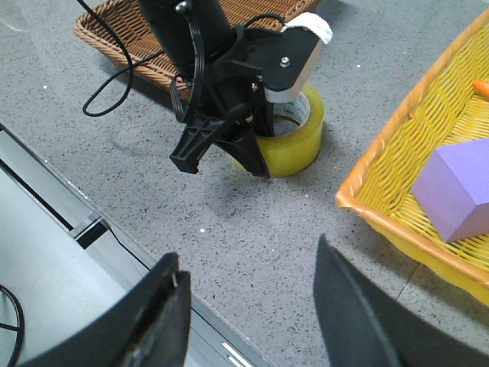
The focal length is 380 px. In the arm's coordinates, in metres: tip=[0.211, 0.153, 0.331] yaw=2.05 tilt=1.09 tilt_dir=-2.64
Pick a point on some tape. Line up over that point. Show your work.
Tape: pixel (287, 153)
Where the gripper would land: below the picture
Error right in the picture ≈ 0.033 m
Error up in the picture ≈ 0.214 m
Picture right, in the arm's axes = (cos(yaw), sin(yaw)) = (cos(2.05), sin(2.05)) = (-0.461, 0.887)
Picture up, in the arm's axes = (-sin(yaw), cos(yaw)) = (-0.887, -0.461)
Move = error right × picture right + error up × picture up = 0.033 × (-0.461, 0.887) + 0.214 × (-0.887, -0.461) = (-0.205, -0.069) m
Target = tip + move = (0.211, 0.153) + (-0.205, -0.069) = (0.006, 0.084) m
Distance to move = √((-0.205)² + (-0.069)²) = 0.216 m
Lined up before moving (within 0.02 m)? 0.216 ≥ 0.02, so no
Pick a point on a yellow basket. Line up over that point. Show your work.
Yellow basket: pixel (442, 112)
Where the gripper would land: below the picture
Error right in the picture ≈ 0.205 m
Error up in the picture ≈ 0.270 m
Picture right, in the arm's axes = (cos(yaw), sin(yaw)) = (cos(2.05), sin(2.05)) = (-0.461, 0.887)
Picture up, in the arm's axes = (-sin(yaw), cos(yaw)) = (-0.887, -0.461)
Move = error right × picture right + error up × picture up = 0.205 × (-0.461, 0.887) + 0.270 × (-0.887, -0.461) = (-0.334, 0.057) m
Target = tip + move = (0.211, 0.153) + (-0.334, 0.057) = (-0.123, 0.210) m
Distance to move = √((-0.334)² + 0.057²) = 0.339 m
Lined up before moving (within 0.02 m)? 0.339 ≥ 0.02, so no
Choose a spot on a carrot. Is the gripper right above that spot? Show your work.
Carrot: pixel (481, 86)
Where the gripper would land: below the picture
Error right in the picture ≈ 0.267 m
Error up in the picture ≈ 0.316 m
Picture right, in the arm's axes = (cos(yaw), sin(yaw)) = (cos(2.05), sin(2.05)) = (-0.461, 0.887)
Picture up, in the arm's axes = (-sin(yaw), cos(yaw)) = (-0.887, -0.461)
Move = error right × picture right + error up × picture up = 0.267 × (-0.461, 0.887) + 0.316 × (-0.887, -0.461) = (-0.403, 0.091) m
Target = tip + move = (0.211, 0.153) + (-0.403, 0.091) = (-0.192, 0.244) m
Distance to move = √((-0.403)² + 0.091²) = 0.413 m
Lined up (within 0.02 m)? 0.413 ≥ 0.02, so no
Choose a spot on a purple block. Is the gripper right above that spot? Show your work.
Purple block: pixel (451, 189)
Where the gripper would land: below the picture
Error right in the picture ≈ 0.157 m
Error up in the picture ≈ 0.140 m
Picture right, in the arm's axes = (cos(yaw), sin(yaw)) = (cos(2.05), sin(2.05)) = (-0.461, 0.887)
Picture up, in the arm's axes = (-sin(yaw), cos(yaw)) = (-0.887, -0.461)
Move = error right × picture right + error up × picture up = 0.157 × (-0.461, 0.887) + 0.140 × (-0.887, -0.461) = (-0.197, 0.075) m
Target = tip + move = (0.211, 0.153) + (-0.197, 0.075) = (0.014, 0.228) m
Distance to move = √((-0.197)² + 0.075²) = 0.211 m
Lined up (within 0.02 m)? 0.211 ≥ 0.02, so no
